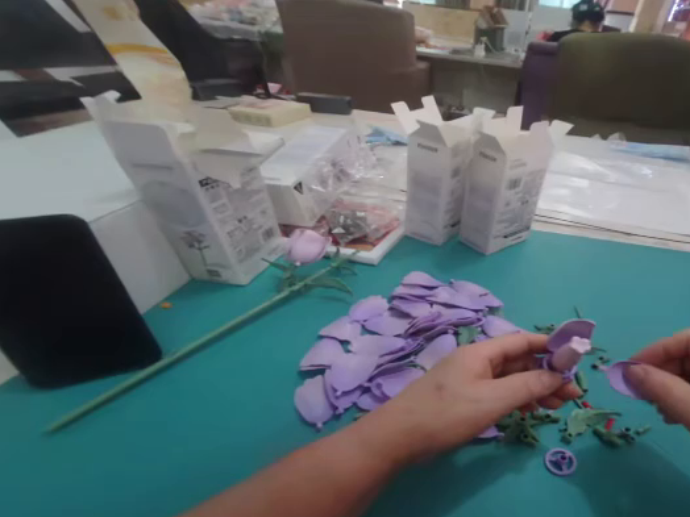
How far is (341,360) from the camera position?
0.380 metres

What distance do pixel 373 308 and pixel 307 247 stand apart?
10.6 cm

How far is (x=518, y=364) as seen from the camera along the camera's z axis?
0.264 metres

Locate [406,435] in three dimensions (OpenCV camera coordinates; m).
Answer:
(0.031, 0.124, 0.219)

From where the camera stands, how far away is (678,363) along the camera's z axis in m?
0.206

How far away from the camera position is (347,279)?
1.687 ft

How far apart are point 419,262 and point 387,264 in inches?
1.62

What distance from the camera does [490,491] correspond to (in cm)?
26.7

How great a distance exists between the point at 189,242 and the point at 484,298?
0.999 ft

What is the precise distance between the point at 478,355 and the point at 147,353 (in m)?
0.296

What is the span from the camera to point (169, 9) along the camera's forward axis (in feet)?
9.191

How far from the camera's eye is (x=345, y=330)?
16.95 inches

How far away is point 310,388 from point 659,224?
1.968 feet

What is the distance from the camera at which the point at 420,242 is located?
57.8 centimetres

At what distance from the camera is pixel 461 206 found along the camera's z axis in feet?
1.716

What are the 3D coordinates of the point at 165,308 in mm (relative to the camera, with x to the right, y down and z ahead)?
(-166, 68, 506)

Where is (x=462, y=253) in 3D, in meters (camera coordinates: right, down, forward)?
(0.156, -0.010, 0.557)

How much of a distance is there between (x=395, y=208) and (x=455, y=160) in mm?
170
